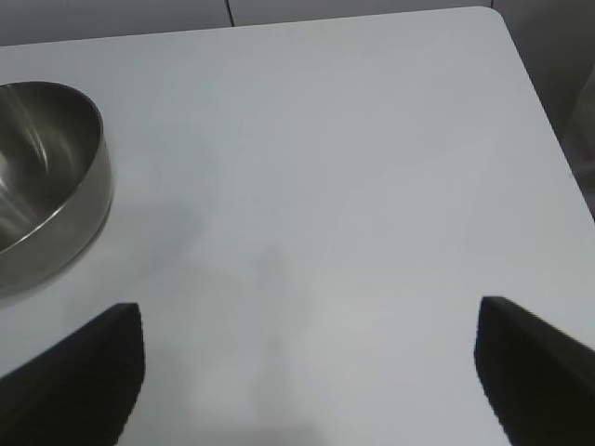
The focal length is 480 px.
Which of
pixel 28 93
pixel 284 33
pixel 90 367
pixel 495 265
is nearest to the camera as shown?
pixel 90 367

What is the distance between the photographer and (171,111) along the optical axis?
49.1 cm

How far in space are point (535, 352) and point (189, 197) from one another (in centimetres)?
35.0

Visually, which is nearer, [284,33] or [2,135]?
[2,135]

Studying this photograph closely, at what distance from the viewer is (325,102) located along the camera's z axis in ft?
1.611

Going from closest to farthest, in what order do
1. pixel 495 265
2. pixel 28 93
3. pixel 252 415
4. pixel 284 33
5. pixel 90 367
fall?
pixel 90 367
pixel 252 415
pixel 495 265
pixel 28 93
pixel 284 33

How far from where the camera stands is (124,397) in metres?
0.110

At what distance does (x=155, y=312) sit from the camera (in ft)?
1.118

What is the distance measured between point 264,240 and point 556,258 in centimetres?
22.0

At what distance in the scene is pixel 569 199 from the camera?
393 mm

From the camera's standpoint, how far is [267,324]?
1.088 feet

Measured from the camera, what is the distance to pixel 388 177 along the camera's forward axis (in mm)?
419

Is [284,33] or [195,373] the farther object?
[284,33]

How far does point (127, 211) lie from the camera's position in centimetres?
40.4

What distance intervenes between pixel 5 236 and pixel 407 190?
0.339 metres

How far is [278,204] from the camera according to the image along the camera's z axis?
15.88 inches

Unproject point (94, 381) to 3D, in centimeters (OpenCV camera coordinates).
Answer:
(-4.1, 3.4, 9.7)

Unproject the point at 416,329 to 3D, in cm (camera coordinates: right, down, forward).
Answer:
(7.9, 8.0, 32.6)

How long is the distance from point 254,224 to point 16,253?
16.6 cm

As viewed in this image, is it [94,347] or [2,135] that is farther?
[2,135]

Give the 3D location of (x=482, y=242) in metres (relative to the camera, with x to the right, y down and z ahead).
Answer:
(0.141, 0.023, 0.371)

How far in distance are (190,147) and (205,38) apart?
0.644ft

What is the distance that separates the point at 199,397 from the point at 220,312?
0.059 m
